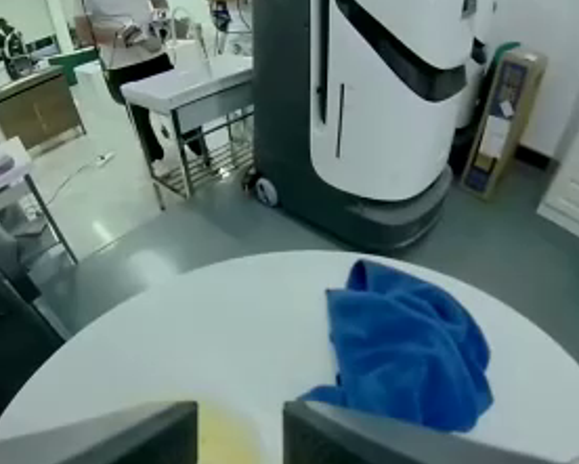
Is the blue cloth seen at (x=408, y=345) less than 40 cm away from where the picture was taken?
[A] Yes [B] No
A
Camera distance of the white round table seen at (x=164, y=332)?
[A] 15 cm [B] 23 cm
B
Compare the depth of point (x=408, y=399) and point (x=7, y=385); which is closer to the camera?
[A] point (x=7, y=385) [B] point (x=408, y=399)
B
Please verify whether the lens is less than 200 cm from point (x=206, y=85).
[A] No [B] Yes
B
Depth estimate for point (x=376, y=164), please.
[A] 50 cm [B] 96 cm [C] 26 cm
B
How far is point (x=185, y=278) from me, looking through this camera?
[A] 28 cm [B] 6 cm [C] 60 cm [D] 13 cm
A
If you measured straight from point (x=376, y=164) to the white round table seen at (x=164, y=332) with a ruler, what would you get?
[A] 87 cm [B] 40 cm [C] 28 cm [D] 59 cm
A
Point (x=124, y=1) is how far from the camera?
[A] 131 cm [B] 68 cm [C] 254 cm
A
